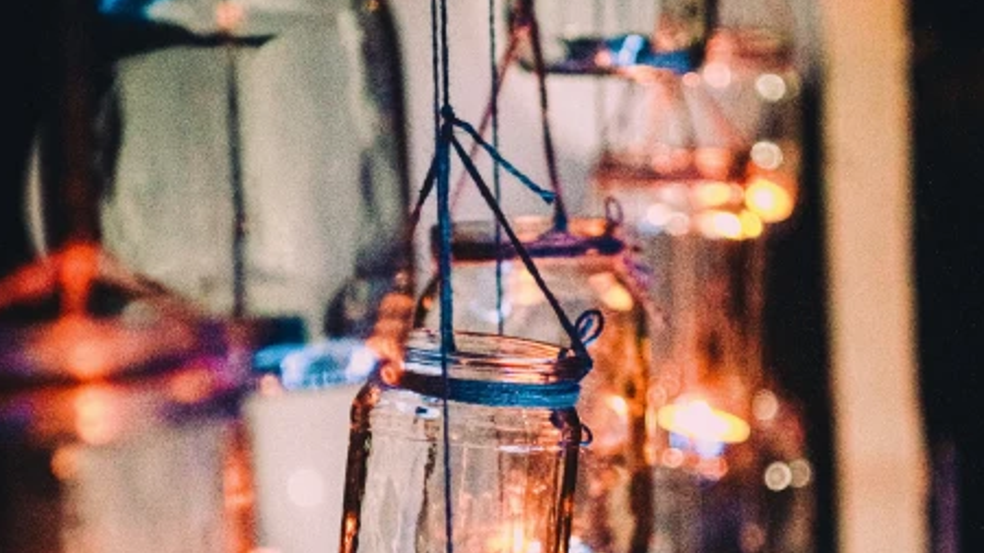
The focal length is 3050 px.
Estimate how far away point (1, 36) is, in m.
1.05
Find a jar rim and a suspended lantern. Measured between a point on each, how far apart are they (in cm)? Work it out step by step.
Jar rim: at (534, 239), depth ≈ 101.6 cm
Suspended lantern: at (604, 390), depth ≈ 106.8 cm
Offset across the image ≈ 5.6 cm
Depth offset = 106.8 − 101.6 = 5.2 cm
Total distance = √(offset across the image² + depth offset²) = √(5.6² + 5.2²) = 7.6 cm
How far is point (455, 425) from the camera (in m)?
0.94
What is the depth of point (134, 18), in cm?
104.6
